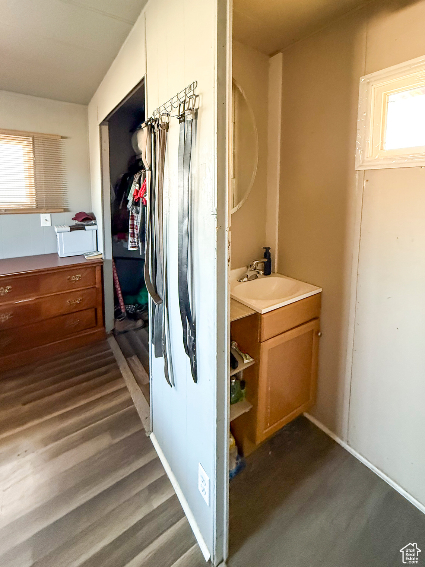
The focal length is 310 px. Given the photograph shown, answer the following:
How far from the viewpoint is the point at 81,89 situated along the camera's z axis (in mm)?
2508

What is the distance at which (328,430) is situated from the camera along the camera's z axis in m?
1.89

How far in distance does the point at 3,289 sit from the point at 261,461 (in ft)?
7.30

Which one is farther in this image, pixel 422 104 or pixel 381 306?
pixel 381 306

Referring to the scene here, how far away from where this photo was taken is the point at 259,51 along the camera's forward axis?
5.91 ft

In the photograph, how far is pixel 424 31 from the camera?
1224mm

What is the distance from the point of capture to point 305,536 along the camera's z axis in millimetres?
1340

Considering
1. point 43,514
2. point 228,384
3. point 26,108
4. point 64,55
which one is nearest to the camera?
point 228,384

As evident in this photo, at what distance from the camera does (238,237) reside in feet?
6.32

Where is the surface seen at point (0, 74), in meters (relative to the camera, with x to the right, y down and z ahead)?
(-1.52, -1.50, 2.21)

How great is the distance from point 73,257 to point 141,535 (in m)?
2.29

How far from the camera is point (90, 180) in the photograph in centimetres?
309

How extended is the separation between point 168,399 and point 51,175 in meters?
2.44

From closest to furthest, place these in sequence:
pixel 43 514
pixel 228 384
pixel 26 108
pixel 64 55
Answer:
pixel 228 384
pixel 43 514
pixel 64 55
pixel 26 108

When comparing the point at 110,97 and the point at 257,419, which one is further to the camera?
the point at 110,97

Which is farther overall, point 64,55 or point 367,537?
point 64,55

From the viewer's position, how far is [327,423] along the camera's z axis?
1.89 m

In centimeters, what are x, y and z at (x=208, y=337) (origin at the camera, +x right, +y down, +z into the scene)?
(-2, 20, 113)

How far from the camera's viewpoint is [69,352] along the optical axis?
282 centimetres

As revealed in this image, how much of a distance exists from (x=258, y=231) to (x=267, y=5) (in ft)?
3.67

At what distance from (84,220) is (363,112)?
8.13ft

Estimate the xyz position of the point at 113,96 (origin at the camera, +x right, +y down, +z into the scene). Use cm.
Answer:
(-67, -126, 208)

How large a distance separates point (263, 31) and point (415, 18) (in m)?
0.70
